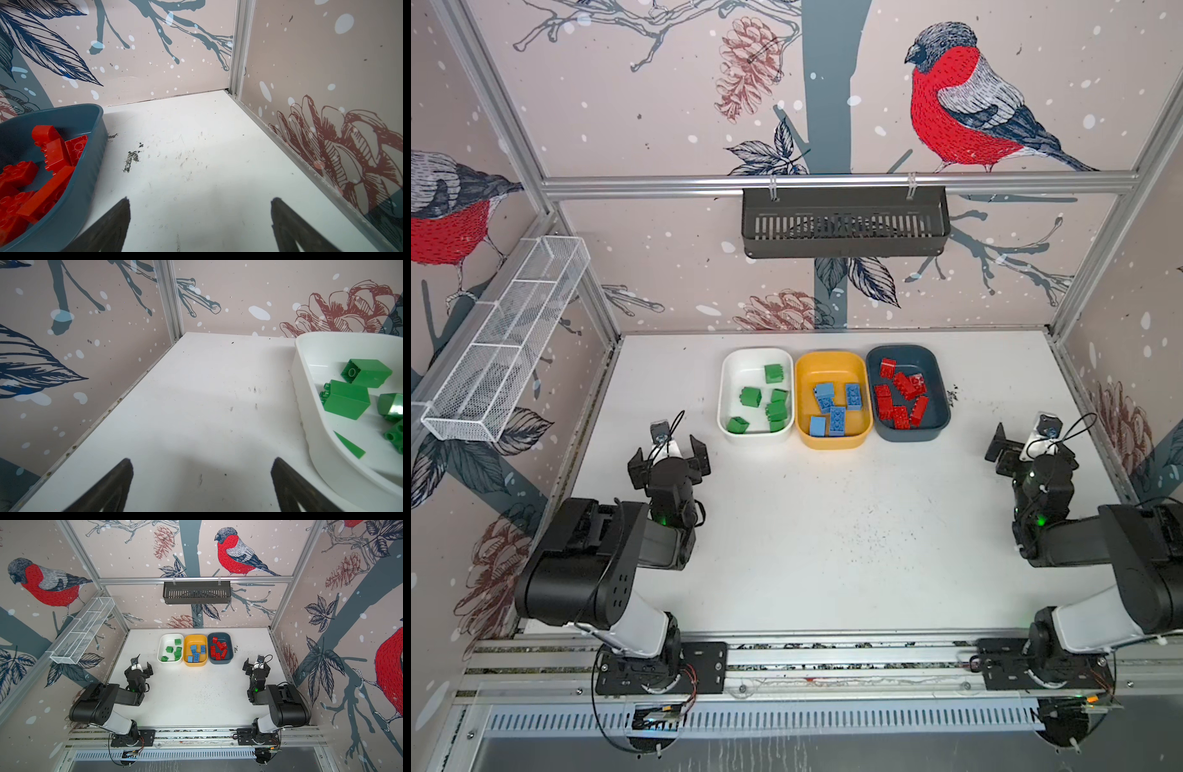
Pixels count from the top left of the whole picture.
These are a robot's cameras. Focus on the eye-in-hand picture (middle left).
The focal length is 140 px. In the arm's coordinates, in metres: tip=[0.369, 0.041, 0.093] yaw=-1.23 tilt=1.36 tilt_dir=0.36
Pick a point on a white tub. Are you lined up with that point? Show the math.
White tub: at (305, 382)
Going straight down, the gripper lands at: (206, 502)
Error right in the image ~ 0.132 m
Error up in the image ~ 0.095 m
Image right, in the arm's axes = (cos(yaw), sin(yaw)) = (cos(-1.23), sin(-1.23)) = (0.334, -0.942)
Image up, in the arm's axes = (-sin(yaw), cos(yaw)) = (0.942, 0.334)
Move = error right * image right + error up * image up = 0.132 * (0.334, -0.942) + 0.095 * (0.942, 0.334) = (0.134, -0.093) m
Goal = tip + move = (0.369, 0.041) + (0.134, -0.093) = (0.503, -0.052) m
Length of the move = sqrt(0.134**2 + (-0.093)**2) = 0.163 m
Lined up (within 0.02 m)? 0.163 >= 0.02, so no
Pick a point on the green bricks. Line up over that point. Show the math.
Green bricks: at (346, 399)
Going straight down, the gripper lands at: (206, 502)
Error right in the image ~ 0.187 m
Error up in the image ~ 0.085 m
Image right, in the arm's axes = (cos(yaw), sin(yaw)) = (cos(-1.23), sin(-1.23)) = (0.334, -0.942)
Image up, in the arm's axes = (-sin(yaw), cos(yaw)) = (0.942, 0.334)
Move = error right * image right + error up * image up = 0.187 * (0.334, -0.942) + 0.085 * (0.942, 0.334) = (0.143, -0.148) m
Goal = tip + move = (0.369, 0.041) + (0.143, -0.148) = (0.512, -0.107) m
Length of the move = sqrt(0.143**2 + (-0.148)**2) = 0.206 m
Lined up before moving (within 0.02 m)? 0.206 >= 0.02, so no
